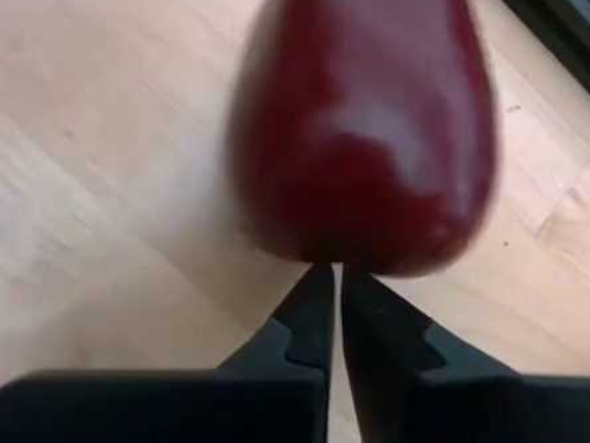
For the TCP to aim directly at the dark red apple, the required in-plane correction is 0.2 cm right and 3.7 cm up.
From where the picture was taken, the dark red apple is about 9.0 cm away.
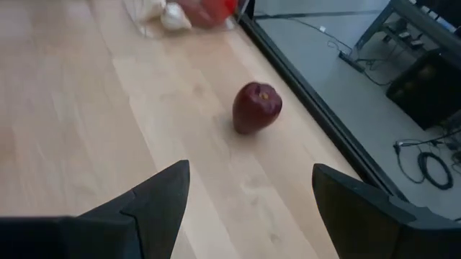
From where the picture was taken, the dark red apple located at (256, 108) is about 32.6 cm away.
